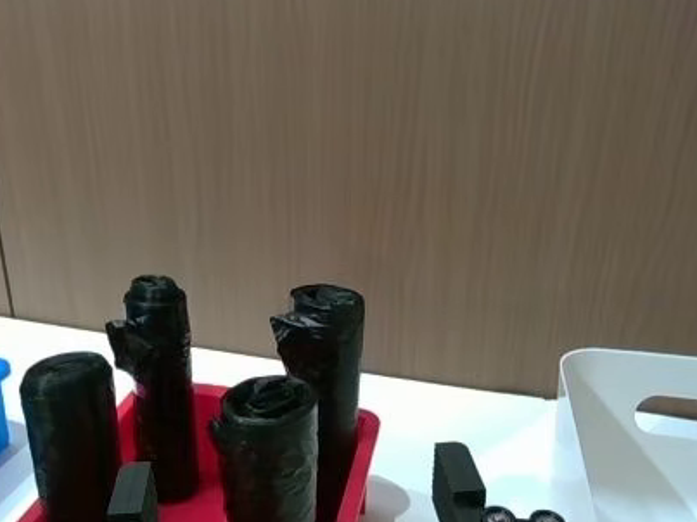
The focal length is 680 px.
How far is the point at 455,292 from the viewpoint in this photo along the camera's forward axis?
614mm

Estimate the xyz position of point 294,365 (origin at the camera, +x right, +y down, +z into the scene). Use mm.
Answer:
(-33, 64, 415)

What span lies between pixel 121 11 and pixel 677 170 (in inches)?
18.66

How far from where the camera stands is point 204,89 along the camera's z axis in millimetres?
593

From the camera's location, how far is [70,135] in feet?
2.09

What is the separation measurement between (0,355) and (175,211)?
237mm

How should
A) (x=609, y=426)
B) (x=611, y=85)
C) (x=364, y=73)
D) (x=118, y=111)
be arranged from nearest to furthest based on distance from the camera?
1. (x=609, y=426)
2. (x=611, y=85)
3. (x=364, y=73)
4. (x=118, y=111)

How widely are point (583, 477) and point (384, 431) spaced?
24.8 cm

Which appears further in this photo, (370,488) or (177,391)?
(370,488)

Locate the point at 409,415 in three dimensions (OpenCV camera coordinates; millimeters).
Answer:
(52, 135, 601)

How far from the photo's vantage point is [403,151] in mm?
577

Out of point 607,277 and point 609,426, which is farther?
point 607,277

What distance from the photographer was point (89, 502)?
1.096ft

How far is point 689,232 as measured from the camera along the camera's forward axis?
55.4cm

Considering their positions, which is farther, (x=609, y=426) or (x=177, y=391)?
(x=609, y=426)

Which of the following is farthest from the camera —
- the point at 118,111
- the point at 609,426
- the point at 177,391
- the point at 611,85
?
the point at 118,111

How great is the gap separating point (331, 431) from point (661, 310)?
0.31 meters

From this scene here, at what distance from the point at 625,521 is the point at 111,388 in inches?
14.18

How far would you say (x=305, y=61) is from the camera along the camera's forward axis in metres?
0.57

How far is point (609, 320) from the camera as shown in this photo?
0.59 metres

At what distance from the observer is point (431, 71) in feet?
1.80

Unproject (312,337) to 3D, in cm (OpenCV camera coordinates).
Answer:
(-2.2, 4.5, 40.2)

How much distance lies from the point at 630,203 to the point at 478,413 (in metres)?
0.21
